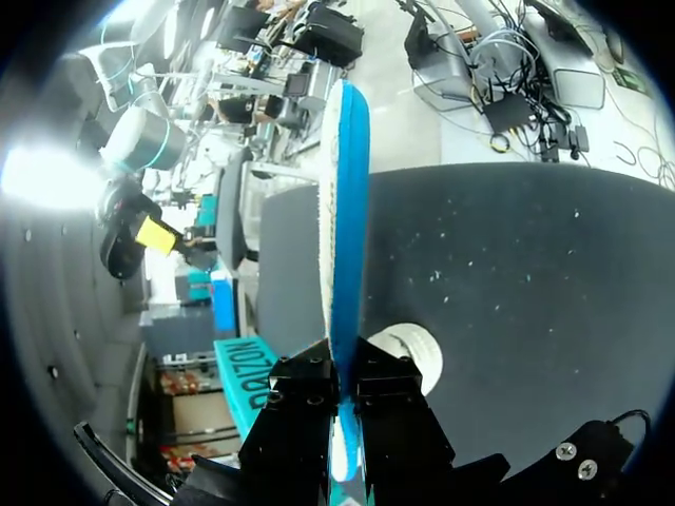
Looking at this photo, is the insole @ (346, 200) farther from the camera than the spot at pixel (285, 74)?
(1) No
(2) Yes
1
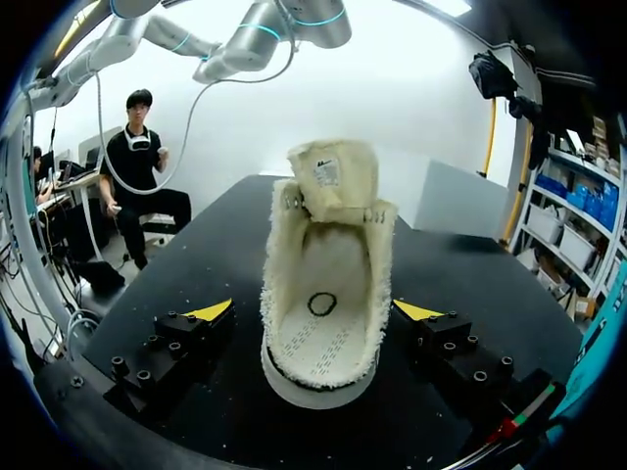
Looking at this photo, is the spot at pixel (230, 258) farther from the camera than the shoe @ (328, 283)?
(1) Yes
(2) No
1
